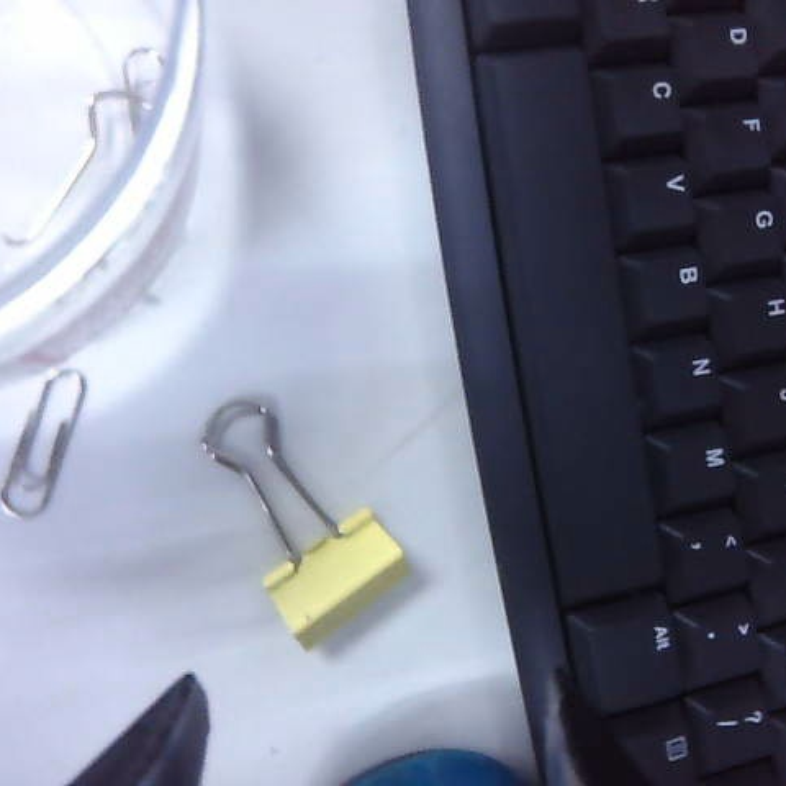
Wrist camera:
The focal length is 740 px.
Query: What planar nudge makes the fingers point straight at the black keyboard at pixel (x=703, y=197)? Answer in a sentence.
Result: Aiming the tool tip at the black keyboard without moving forward requires 6.0 cm right and 3.4 cm up.
Query: Does aligning the hand with the paper clip at pixel (x=23, y=482) involve moving right? Reply YES or NO.
Result: NO
Query: Camera distance of the black keyboard? Answer in a sentence.
Result: Relative to the camera, the black keyboard sits at a depth of 15.8 cm.
Query: Would the paper clip at pixel (x=23, y=482) remain out ahead of the end effector after it moves 8 cm forward? Reply YES or NO.
Result: NO
